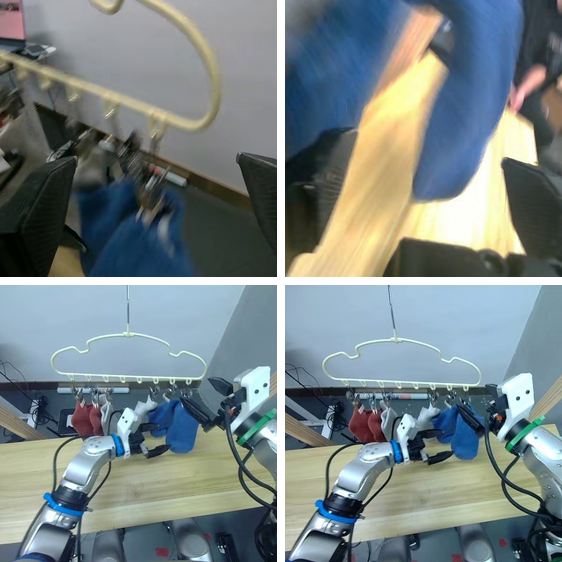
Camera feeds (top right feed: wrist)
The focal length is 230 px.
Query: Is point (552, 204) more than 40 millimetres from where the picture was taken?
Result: Yes.
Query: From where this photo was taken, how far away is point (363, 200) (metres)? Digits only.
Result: 0.250
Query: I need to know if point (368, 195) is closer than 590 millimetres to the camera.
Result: Yes.
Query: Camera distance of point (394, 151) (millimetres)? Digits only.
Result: 305
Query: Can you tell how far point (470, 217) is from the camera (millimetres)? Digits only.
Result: 285
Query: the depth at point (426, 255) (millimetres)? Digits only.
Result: 48
